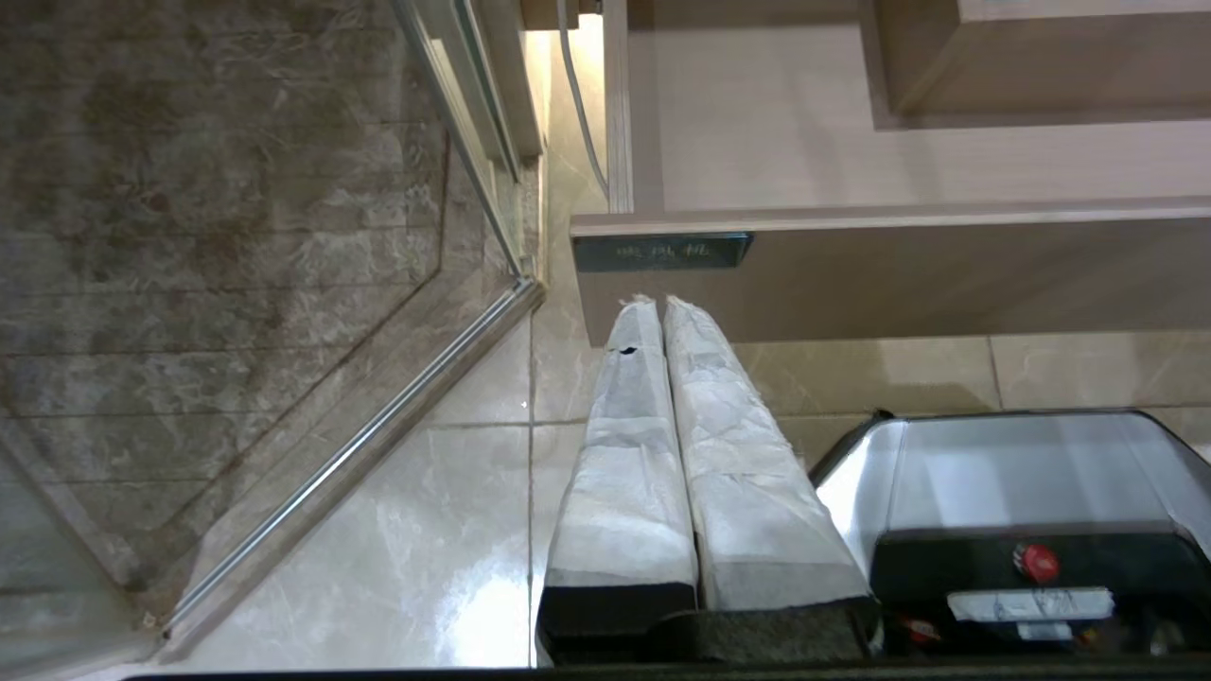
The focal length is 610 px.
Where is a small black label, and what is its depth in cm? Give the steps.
Position in the image: (670, 252)
Endpoints: (574, 255), (746, 250)
Apparent size = sqrt((746 - 574)^2 + (255 - 250)^2) = 172 px
Actual size ≈ 9.2 cm
Depth = focal length * actual size / apparent size = 610 * 9.2 / 172 = 32.6 cm
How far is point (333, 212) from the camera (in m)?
0.782
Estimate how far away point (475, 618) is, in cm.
66.7
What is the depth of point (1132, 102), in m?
0.517
